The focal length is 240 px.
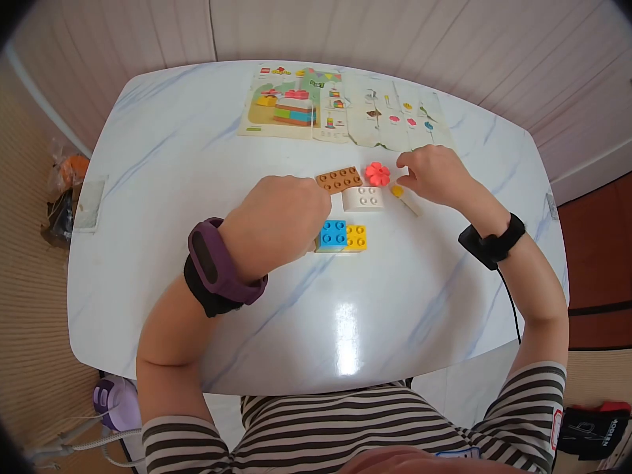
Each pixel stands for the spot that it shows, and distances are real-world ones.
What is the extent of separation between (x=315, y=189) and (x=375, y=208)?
15.9 centimetres

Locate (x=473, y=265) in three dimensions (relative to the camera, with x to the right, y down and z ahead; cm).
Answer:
(27.3, 4.9, 35.9)

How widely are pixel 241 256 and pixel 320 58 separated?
0.48 metres

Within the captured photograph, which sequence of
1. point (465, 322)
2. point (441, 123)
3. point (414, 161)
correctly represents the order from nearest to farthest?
point (414, 161) → point (465, 322) → point (441, 123)

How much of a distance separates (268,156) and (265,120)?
2.77 inches

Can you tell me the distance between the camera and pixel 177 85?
0.36 metres

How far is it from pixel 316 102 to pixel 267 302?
0.34m

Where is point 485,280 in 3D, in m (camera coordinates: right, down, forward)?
(0.305, 0.078, 0.356)

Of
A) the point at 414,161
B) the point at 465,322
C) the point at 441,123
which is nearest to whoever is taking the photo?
the point at 414,161

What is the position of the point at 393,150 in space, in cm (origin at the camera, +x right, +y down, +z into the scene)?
(13.1, -14.8, 38.4)

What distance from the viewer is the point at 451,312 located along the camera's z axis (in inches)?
13.21

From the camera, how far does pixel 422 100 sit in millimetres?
436

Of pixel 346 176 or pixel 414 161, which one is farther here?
pixel 346 176

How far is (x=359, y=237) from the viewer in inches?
12.17

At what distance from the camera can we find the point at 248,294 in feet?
0.53

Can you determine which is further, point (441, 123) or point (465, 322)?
point (441, 123)

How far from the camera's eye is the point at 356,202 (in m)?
0.34

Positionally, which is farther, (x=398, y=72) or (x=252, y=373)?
(x=398, y=72)

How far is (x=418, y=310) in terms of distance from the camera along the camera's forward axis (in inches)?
12.94

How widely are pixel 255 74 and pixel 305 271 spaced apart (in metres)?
0.38

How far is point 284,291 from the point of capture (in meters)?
0.31

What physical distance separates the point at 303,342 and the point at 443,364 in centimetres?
23.5

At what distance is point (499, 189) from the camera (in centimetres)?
41.4
